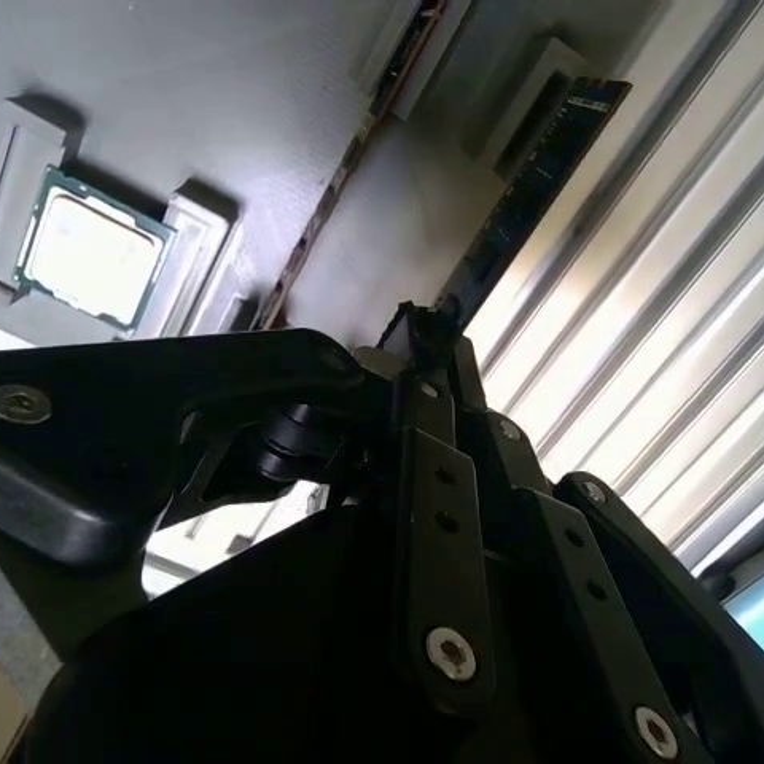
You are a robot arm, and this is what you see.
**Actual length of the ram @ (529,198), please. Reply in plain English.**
The longest visible dimension of the ram @ (529,198) is 5.8 centimetres.

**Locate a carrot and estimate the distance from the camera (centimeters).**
There isn't a carrot in this view.

